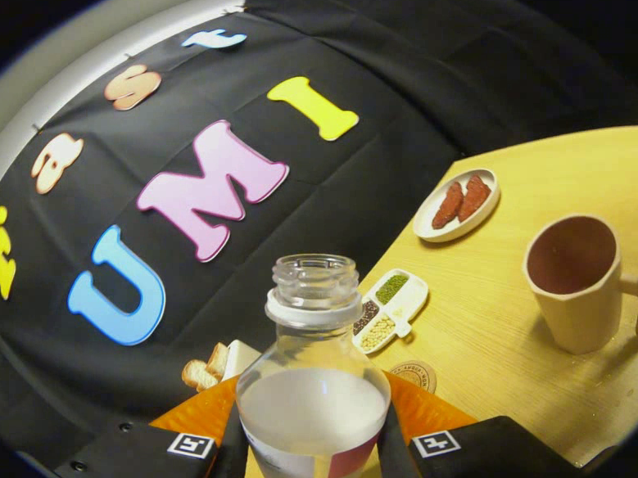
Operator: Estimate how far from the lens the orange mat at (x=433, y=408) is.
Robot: 84 millimetres
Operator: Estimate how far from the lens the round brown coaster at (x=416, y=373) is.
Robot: 290 millimetres
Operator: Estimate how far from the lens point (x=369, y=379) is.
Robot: 92 millimetres
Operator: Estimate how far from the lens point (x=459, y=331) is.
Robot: 302 millimetres
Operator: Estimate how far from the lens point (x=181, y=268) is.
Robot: 645 millimetres
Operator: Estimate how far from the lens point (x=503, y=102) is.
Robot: 654 millimetres
